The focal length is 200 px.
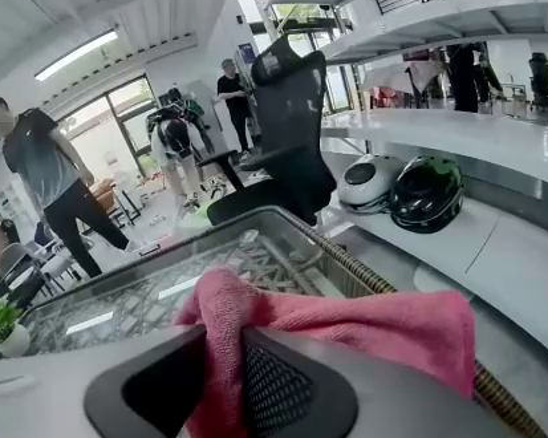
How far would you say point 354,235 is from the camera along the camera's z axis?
1249mm

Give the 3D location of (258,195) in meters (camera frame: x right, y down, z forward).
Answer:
(-0.077, -0.116, 0.996)

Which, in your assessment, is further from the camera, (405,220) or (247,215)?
(405,220)

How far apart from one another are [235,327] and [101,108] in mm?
4969

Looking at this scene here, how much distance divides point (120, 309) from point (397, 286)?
1.059 m

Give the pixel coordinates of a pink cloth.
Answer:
(358, 328)

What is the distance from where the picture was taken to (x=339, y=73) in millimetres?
4971

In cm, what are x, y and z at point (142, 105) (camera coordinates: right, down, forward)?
(-257.2, -241.6, 323.6)

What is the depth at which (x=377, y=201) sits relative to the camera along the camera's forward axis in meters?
1.053

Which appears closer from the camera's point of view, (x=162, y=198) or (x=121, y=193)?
(x=121, y=193)

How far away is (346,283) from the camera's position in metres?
0.208

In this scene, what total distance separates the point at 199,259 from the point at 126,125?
455.6cm

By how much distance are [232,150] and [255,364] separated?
1124 millimetres

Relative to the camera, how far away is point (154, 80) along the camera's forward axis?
2980mm

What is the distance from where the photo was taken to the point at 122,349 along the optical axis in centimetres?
5.5

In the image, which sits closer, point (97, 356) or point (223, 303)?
point (97, 356)

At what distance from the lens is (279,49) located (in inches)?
31.05

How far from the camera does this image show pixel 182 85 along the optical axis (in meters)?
3.095
